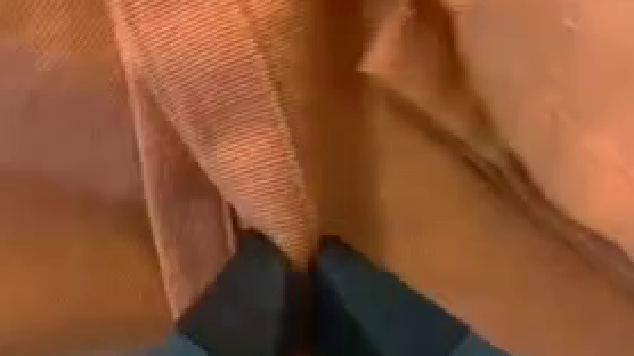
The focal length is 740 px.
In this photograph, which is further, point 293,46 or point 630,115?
point 630,115

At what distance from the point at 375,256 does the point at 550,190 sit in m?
0.03

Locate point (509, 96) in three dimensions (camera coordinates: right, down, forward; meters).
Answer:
(0.030, -0.013, 0.121)

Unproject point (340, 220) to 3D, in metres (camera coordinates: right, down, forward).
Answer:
(0.003, 0.006, 0.115)

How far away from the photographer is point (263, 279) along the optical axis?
8.8 cm

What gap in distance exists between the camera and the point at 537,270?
12.8 centimetres

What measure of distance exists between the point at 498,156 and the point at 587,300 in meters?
0.03

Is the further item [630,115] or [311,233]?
[630,115]

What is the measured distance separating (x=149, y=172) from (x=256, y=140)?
1.9 cm

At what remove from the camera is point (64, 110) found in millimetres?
110

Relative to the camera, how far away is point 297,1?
10.8cm

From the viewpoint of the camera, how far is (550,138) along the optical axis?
123mm

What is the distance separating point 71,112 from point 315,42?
39mm

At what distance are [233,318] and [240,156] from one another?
3.0 cm

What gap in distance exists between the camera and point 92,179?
0.11 meters

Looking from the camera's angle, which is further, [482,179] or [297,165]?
[482,179]

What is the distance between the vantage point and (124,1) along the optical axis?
101 millimetres

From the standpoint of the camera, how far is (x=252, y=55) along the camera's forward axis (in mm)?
103

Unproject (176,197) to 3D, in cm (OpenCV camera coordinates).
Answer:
(-2.1, 0.3, 10.9)

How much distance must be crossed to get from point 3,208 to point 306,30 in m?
0.06

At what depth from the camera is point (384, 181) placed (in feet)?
0.40
